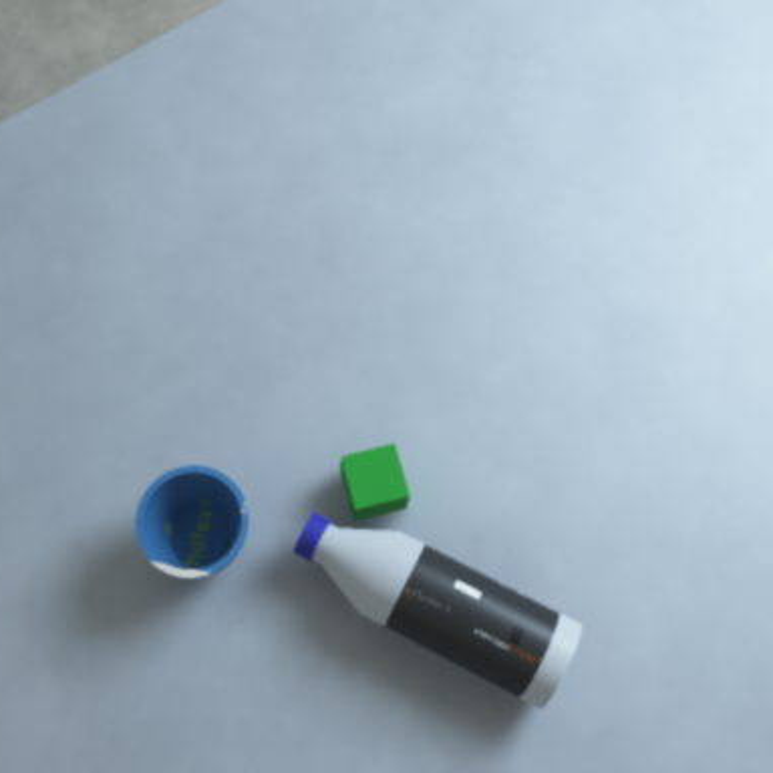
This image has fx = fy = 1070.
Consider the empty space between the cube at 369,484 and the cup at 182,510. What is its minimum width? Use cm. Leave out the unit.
7
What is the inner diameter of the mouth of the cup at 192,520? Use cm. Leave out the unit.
6
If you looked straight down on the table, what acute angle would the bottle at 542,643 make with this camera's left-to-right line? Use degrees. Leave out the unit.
27
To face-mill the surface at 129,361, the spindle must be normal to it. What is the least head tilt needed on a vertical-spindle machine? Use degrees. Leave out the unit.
0
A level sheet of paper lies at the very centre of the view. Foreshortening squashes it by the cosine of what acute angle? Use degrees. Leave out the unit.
20
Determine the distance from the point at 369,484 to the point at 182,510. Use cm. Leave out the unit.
13
